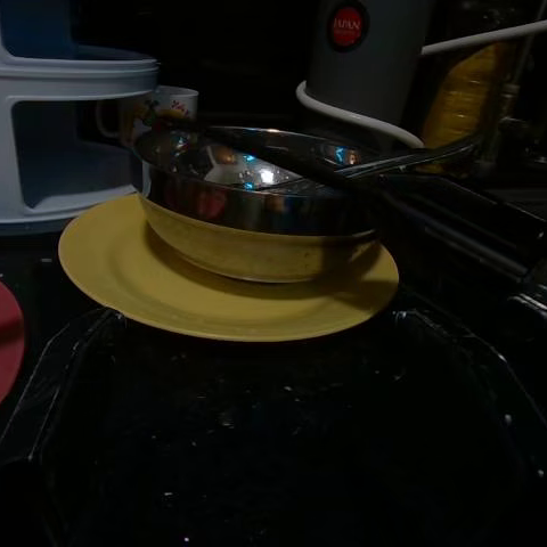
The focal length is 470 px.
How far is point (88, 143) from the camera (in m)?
0.503
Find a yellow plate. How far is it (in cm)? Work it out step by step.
Position in the image: (203, 295)
Endpoints: (58, 245), (384, 308)
Size in the image = sqrt((384 - 58)^2 + (308 - 245)^2) = 332 px
Physical size: about 19.2 cm
Distance from the camera = focal length * physical size / size in the image = 470 * 19.2 / 332 = 27.2 cm
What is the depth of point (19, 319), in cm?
21.7
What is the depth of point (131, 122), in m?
0.466
